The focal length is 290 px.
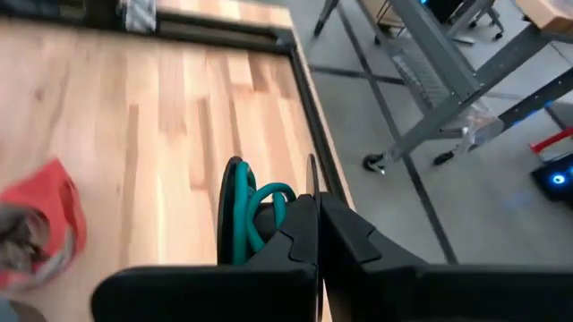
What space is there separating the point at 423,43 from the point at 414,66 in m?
0.178

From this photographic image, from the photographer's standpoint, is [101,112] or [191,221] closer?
[191,221]

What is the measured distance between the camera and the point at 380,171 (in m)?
1.630

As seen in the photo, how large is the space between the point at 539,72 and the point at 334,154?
4003 millimetres

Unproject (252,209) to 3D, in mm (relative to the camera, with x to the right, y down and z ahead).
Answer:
(-13, 20, 110)

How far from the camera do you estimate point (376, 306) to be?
0.169ft

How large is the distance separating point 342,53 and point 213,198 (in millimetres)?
2046

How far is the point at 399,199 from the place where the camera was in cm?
161.5

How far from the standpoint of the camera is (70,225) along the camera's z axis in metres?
0.318

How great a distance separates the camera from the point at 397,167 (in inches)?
68.59

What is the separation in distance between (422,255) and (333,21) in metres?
1.928

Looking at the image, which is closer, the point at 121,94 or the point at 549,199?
the point at 121,94

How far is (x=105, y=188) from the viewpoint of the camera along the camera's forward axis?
391 mm

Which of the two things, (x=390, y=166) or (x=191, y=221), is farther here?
(x=390, y=166)

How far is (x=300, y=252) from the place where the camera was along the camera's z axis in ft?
0.206

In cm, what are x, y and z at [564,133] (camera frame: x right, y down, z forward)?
(218.8, -19.0, 225.1)

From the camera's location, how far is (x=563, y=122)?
2.768 m

